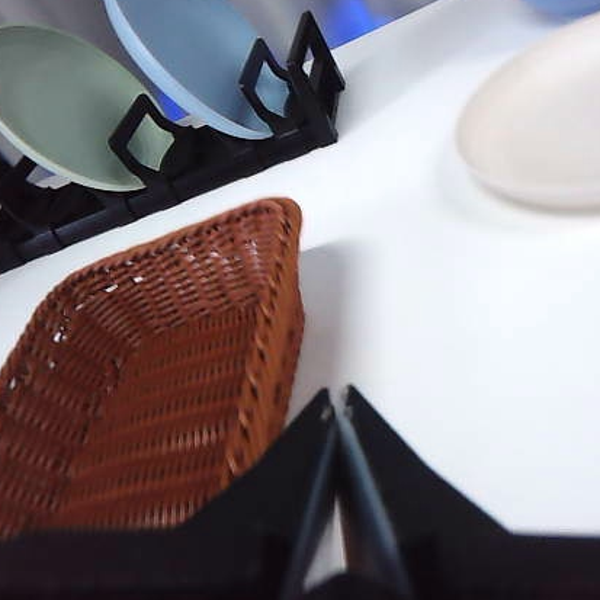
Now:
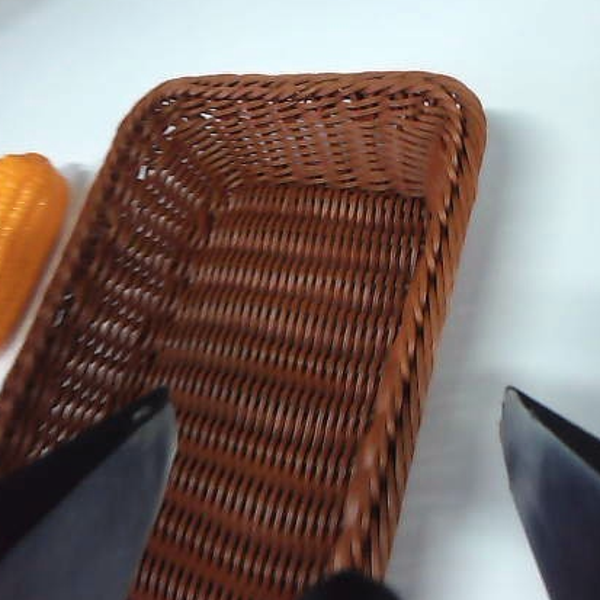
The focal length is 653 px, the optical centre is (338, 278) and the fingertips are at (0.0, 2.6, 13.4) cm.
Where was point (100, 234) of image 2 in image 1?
[19, 380]
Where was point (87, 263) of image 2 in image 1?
[7, 401]
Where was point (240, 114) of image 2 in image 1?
[134, 277]
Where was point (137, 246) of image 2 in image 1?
[51, 390]
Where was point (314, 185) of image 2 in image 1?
[199, 318]
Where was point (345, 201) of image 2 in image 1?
[223, 318]
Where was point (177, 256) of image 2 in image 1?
[88, 399]
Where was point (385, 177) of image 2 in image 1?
[249, 291]
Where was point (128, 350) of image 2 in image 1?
[44, 477]
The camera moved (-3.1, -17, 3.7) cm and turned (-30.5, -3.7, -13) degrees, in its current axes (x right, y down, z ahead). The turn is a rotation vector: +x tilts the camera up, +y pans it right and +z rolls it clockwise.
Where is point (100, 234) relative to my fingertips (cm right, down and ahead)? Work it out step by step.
In image 1: (19, 380)
Lens distortion: small
Corrected for the turn = (19, 380) rotated by (30.5, 3.7, 13) degrees = (70, -53)
Disparity in y = -53 − 234 = -287 px
Pixels from centre = -53 − 278 = -331 px
Depth = (focal length × move down − pixels from centre × move ahead) / disparity = (653 × (-17) − (-331) × 3.7) / (-287) = (-11101 − (-1224.7)) / (-287) = -9876.3 / (-287) = 34.4 cm
Right of the camera = (x − centre x) × depth / focal length = (100 − 338) × 34.4 / 653 = -12.5 cm
Down from the camera = (y − centre y) × depth / focal length = (234 − 278) × 34.4 / 653 = -2.3 cm
Offset = (right, down, depth) − fingertips = (-12.5, -2.3, 34.4) − (0.0, 2.6, 13.4) = (-12.5, -4.9, 21.0) cm
If I closed now, would that point be between the fingertips? no
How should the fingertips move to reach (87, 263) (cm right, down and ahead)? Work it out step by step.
In image 1: (7, 401)
Lens distortion: small
Corrected for the turn = (7, 401) rotated by (30.5, 3.7, 13) degrees = (58, -32)
Disparity in y = -32 − 263 = -295 px
Pixels from centre = -32 − 278 = -310 px
Depth = (focal length × move down − pixels from centre × move ahead) / disparity = (653 × (-17) − (-310) × 3.7) / (-295) = (-11101 − (-1147)) / (-295) = -9954 / (-295) = 33.7 cm
Right of the camera = (x − centre x) × depth / focal length = (87 − 338) × 33.7 / 653 = -13.0 cm
Down from the camera = (y − centre y) × depth / focal length = (263 − 278) × 33.7 / 653 = -0.8 cm
Offset = (right, down, depth) − fingertips = (-13.0, -0.8, 33.7) − (0.0, 2.6, 13.4) = (-13.0, -3.4, 20.3) cm
If I closed now, would that point be between the fingertips? no
